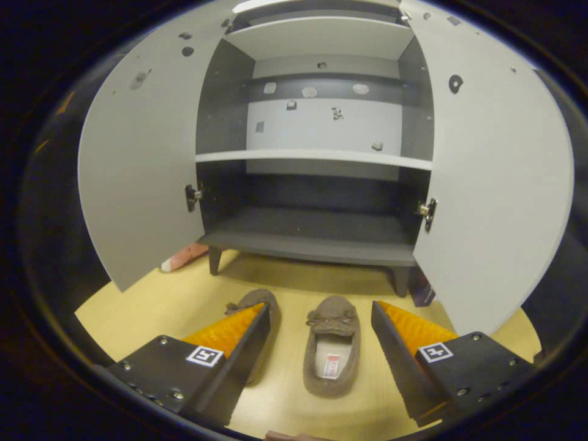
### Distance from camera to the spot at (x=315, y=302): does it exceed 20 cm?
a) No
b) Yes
b

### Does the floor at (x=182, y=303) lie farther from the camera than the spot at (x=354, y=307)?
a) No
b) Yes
b

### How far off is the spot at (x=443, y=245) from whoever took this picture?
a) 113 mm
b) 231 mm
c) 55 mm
b

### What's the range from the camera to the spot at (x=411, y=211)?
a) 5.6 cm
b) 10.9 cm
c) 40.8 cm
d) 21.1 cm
c

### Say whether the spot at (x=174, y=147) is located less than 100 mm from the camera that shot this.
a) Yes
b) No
b

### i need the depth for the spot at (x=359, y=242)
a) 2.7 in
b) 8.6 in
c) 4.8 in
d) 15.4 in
d

